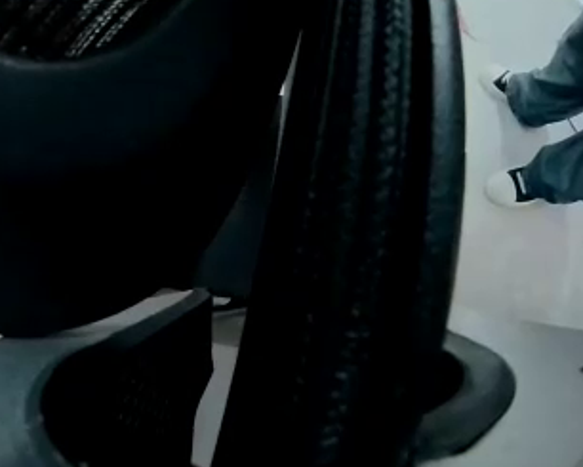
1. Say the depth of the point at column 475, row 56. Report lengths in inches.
It's roughly 37.0 inches from the lens.
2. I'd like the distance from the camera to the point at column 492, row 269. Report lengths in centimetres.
Depth: 87.2 centimetres.
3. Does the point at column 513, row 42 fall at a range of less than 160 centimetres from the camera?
yes
